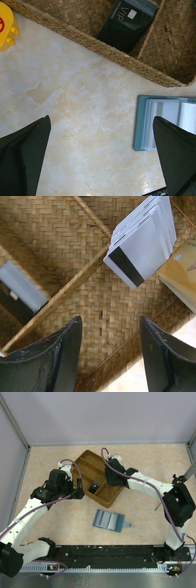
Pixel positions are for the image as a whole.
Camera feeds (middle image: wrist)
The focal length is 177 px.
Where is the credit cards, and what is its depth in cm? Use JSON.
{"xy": [154, 257], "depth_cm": 18.9}
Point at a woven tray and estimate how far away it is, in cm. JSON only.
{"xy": [44, 237], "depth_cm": 22.2}
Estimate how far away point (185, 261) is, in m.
0.188
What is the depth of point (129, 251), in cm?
16.0
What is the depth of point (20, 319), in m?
0.228
